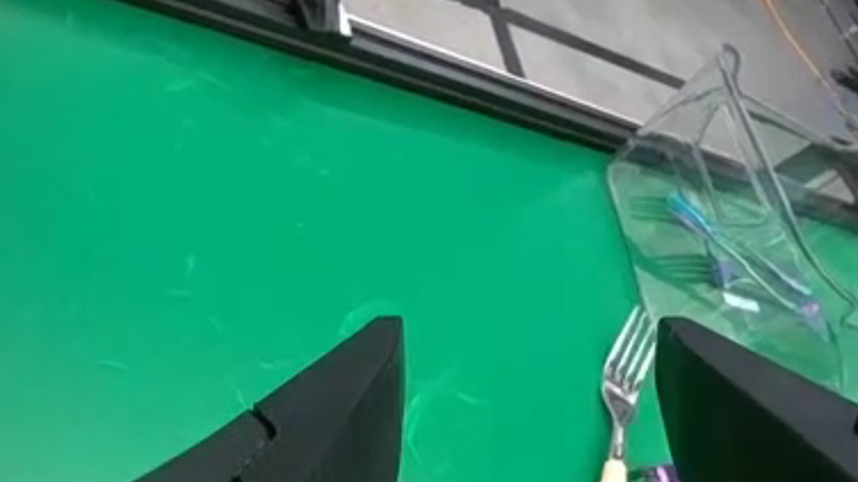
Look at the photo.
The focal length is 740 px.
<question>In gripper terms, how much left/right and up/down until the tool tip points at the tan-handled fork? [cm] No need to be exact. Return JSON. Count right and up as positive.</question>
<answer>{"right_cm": 8, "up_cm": -14}</answer>
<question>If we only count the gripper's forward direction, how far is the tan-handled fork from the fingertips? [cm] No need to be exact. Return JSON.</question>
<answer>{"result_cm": 25}</answer>
